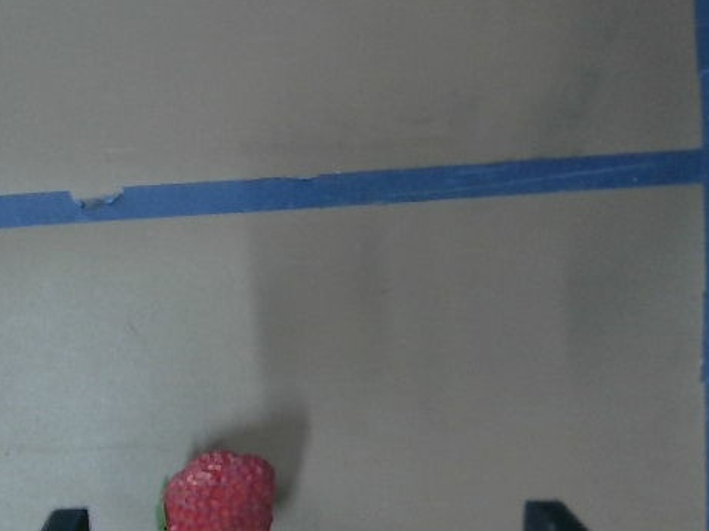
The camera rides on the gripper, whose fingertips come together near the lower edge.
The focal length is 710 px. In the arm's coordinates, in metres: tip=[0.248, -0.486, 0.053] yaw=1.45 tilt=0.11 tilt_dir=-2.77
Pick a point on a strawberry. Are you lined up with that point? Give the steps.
Strawberry: at (218, 504)
Where the gripper would land: (301, 453)
Offset right in the image ≈ -0.022 m
Offset up in the image ≈ -0.007 m
Image right, in the arm's axes = (cos(yaw), sin(yaw)) = (cos(1.45), sin(1.45)) = (0.121, 0.993)
Image up, in the arm's axes = (-sin(yaw), cos(yaw)) = (-0.993, 0.121)
Move = offset right · image right + offset up · image up = -0.022 · (0.121, 0.993) + (-0.007) · (-0.993, 0.121) = (0.004, -0.023) m
New position = tip + move = (0.248, -0.486) + (0.004, -0.023) = (0.252, -0.509) m
Distance to move = √(0.004² + (-0.023)²) = 0.023 m
Lined up (within 0.02 m)? 0.023 ≥ 0.02, so no
